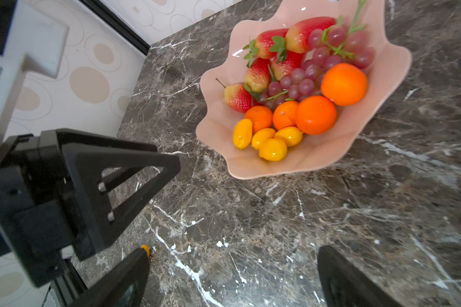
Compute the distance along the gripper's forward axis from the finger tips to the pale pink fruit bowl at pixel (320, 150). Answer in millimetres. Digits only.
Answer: 105
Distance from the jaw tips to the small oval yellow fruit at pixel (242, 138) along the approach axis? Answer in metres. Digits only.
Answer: 0.163
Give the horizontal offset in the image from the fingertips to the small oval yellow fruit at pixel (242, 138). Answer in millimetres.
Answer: right 14
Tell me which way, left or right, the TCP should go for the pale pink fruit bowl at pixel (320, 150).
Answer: right
